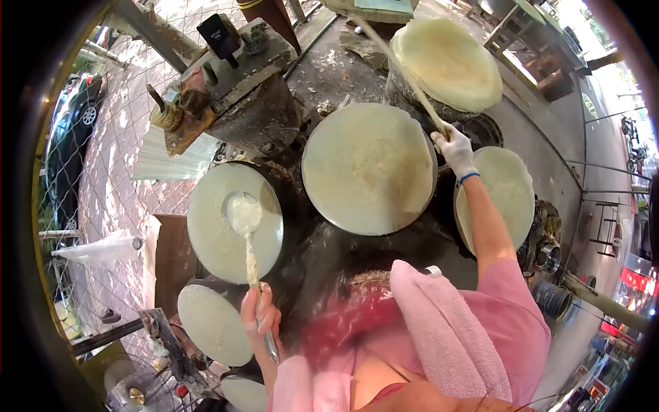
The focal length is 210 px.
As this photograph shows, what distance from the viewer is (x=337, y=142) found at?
1.857 ft

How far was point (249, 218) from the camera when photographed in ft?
1.265

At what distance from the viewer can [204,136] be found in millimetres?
977

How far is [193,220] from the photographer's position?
1.941 feet

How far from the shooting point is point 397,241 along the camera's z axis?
4.352 feet

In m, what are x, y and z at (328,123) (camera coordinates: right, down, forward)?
(-0.049, -0.278, 0.566)

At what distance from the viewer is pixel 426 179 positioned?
1.849 feet

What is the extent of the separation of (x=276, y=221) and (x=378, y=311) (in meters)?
0.398

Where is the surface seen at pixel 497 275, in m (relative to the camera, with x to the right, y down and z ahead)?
(0.267, 0.099, 0.291)

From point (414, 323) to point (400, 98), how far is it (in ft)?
2.561

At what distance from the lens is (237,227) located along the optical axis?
393 millimetres

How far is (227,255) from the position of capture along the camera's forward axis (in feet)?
1.927

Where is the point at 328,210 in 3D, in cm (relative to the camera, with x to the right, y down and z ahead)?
(-4.6, -2.5, 57.6)

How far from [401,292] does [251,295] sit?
249mm

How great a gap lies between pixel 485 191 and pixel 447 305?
0.273 metres

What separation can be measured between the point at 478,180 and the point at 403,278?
0.901 feet

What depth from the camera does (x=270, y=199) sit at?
57.2cm

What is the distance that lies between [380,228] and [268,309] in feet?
1.206
